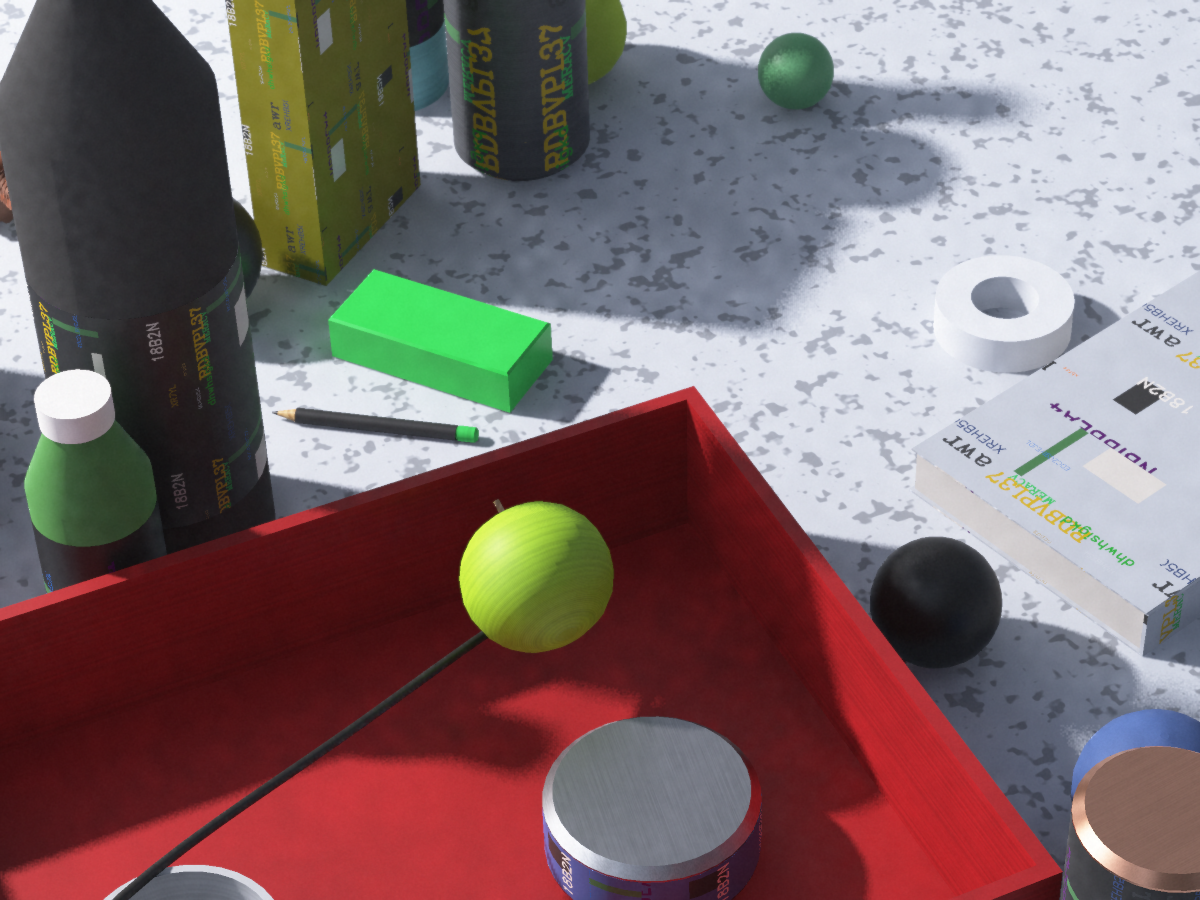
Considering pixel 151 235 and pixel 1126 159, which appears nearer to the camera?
pixel 151 235

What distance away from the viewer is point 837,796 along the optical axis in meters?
1.176

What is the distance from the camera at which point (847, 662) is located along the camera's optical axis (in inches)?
45.98

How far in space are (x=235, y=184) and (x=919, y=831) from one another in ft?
1.799

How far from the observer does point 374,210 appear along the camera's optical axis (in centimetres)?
145.7

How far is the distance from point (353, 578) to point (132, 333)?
141mm

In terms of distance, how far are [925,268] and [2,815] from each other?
52.8cm

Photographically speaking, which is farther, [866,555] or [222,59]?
[222,59]

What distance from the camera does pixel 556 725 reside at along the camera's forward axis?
1209mm

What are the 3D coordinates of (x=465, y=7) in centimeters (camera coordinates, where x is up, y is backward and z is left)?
(21.5, -143.0, 6.5)

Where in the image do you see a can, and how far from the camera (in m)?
[652,813], 1.126 m

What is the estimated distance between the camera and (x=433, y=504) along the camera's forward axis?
1224 millimetres

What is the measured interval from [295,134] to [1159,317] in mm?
412

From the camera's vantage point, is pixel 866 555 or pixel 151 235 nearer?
pixel 151 235

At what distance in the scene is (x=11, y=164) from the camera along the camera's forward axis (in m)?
1.144

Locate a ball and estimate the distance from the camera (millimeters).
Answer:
[936,602], 1195 millimeters

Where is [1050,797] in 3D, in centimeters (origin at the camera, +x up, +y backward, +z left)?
(-13.9, -117.7, -18.1)

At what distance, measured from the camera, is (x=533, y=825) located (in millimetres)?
1169

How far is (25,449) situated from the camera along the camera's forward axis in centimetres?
135.1
